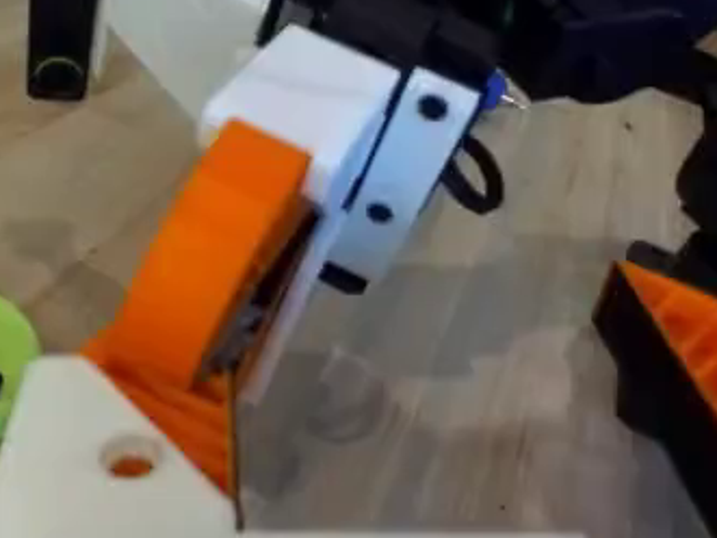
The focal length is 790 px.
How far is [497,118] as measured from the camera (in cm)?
73.6

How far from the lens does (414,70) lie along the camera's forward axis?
204 millimetres

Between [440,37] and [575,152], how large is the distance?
1.791 ft

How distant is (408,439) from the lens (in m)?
0.388

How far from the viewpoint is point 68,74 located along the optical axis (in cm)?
31.4

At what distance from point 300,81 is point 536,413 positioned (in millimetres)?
297

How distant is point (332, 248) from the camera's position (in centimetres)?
22.7

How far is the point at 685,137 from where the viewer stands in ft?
2.771

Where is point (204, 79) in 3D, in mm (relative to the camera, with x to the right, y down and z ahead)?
(-52, -64, 261)

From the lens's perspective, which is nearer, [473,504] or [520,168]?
[473,504]

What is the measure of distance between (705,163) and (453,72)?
11.51 inches

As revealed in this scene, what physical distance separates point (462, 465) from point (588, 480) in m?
0.067

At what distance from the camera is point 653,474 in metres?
0.430

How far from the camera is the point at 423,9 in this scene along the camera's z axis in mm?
212

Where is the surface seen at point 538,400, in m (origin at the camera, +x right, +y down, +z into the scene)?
(0.094, 0.070, 0.444)

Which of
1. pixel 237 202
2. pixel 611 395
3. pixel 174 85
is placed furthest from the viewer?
pixel 611 395

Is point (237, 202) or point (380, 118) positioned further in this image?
point (380, 118)

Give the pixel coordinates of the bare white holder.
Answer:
(102,500)
